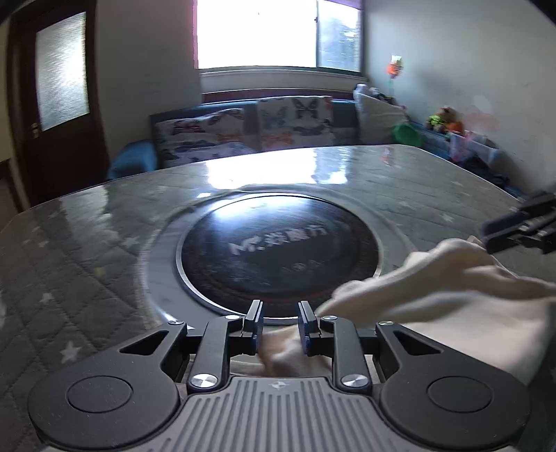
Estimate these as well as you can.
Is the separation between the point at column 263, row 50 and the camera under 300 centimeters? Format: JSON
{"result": true}
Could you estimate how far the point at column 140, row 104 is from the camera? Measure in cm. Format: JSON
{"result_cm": 146.1}
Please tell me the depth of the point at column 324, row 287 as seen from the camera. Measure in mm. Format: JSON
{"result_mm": 231}
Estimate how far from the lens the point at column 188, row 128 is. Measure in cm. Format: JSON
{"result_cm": 149.3}
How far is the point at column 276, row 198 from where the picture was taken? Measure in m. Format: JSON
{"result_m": 0.379}
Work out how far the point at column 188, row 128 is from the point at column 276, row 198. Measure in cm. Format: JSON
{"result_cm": 143.6}
